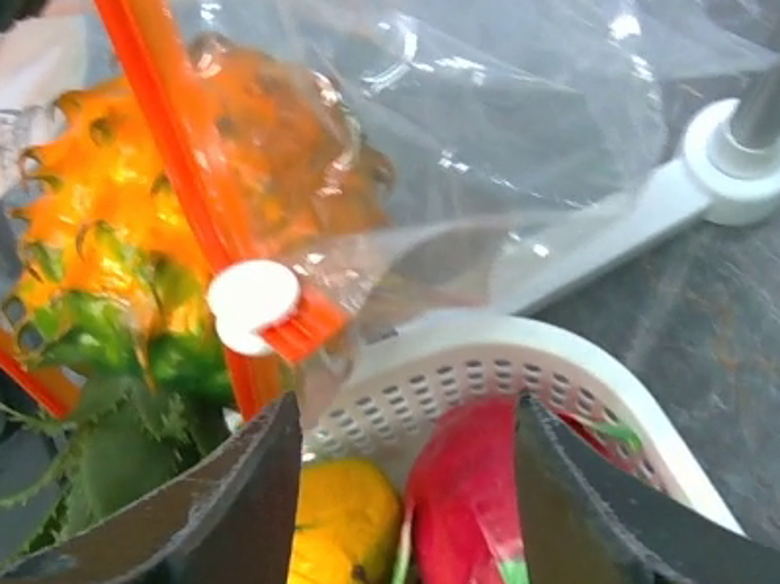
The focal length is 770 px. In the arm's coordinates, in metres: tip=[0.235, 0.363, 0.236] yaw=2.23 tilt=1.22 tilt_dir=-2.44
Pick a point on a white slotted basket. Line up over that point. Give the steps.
White slotted basket: at (413, 375)
Going straight down, the gripper lands at: (457, 499)
Offset right in the picture ≈ -0.017 m
Offset up in the picture ≈ 0.050 m
Picture right, in the arm's axes = (cos(yaw), sin(yaw)) = (cos(2.23), sin(2.23)) = (-0.612, 0.790)
Picture up, in the arm's axes = (-sin(yaw), cos(yaw)) = (-0.790, -0.612)
Move = offset right * picture right + offset up * picture up = -0.017 * (-0.612, 0.790) + 0.050 * (-0.790, -0.612) = (-0.029, -0.044) m
Target = tip + move = (0.235, 0.363) + (-0.029, -0.044) = (0.206, 0.319) m
Length of the move = sqrt((-0.029)^2 + (-0.044)^2) = 0.053 m
Lined up already (within 0.02 m)? 0.053 >= 0.02, so no
